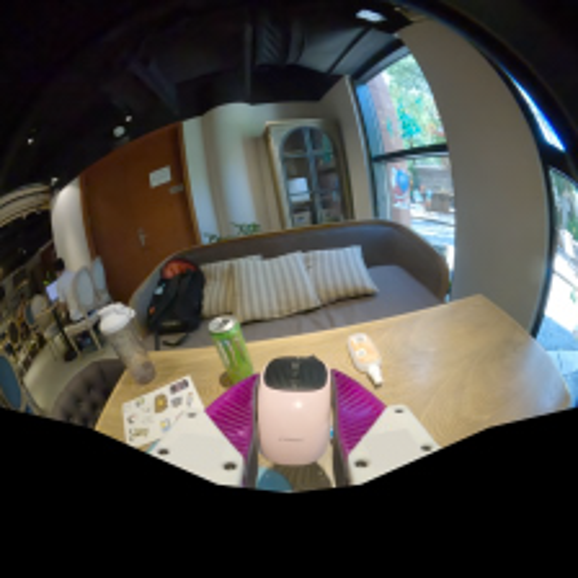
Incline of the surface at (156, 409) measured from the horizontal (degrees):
1
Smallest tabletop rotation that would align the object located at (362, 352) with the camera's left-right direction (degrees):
81
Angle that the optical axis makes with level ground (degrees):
25
